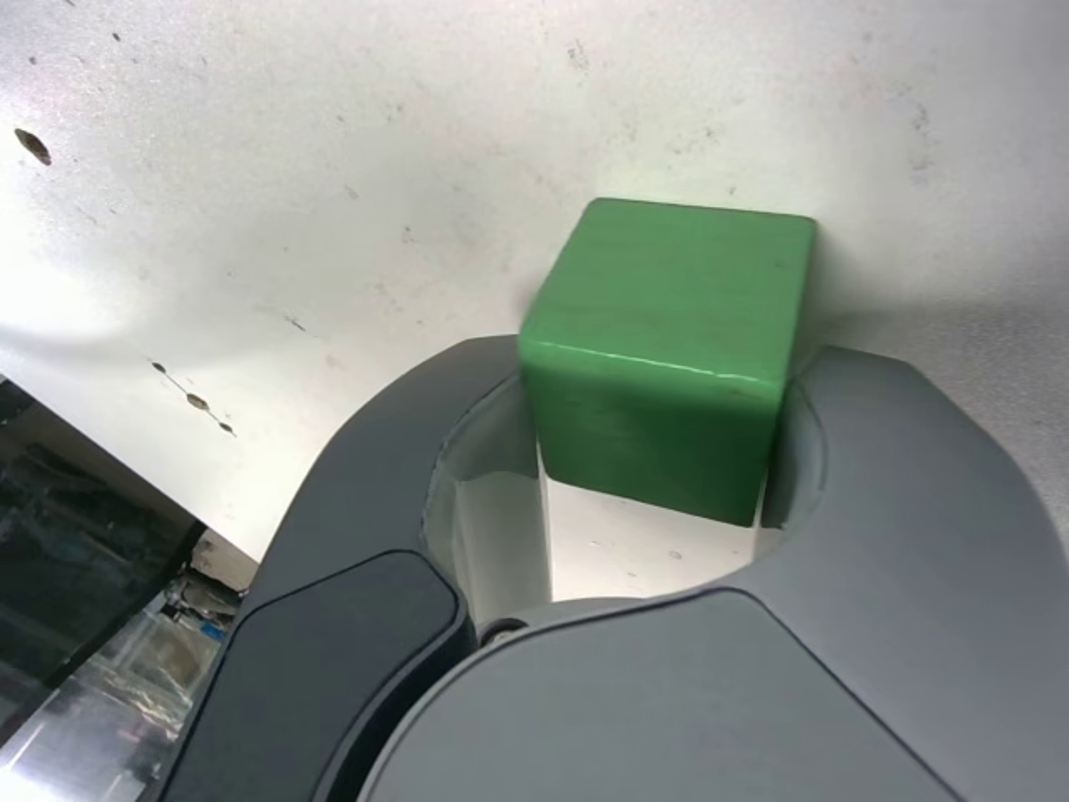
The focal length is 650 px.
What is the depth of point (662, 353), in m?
0.10
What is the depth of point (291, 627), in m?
0.07
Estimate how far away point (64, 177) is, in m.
0.19
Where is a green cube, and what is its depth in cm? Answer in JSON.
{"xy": [658, 329], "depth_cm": 9.8}
